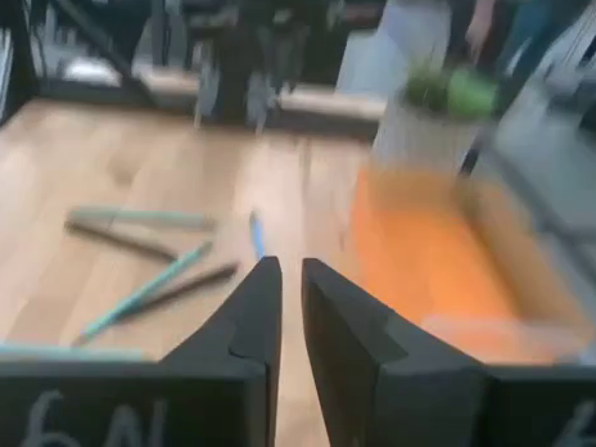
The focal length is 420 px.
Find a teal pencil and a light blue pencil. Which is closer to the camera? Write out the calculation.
Teal pencil: at (168, 217), depth ≈ 53.0 cm
Light blue pencil: at (188, 260), depth ≈ 47.3 cm
Compare the depths: 47.3 < 53.0
Closer to the camera: light blue pencil
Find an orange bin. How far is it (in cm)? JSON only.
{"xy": [454, 267], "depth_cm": 51.8}
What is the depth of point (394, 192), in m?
0.60
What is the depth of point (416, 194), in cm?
60.5
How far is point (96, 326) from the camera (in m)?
0.39
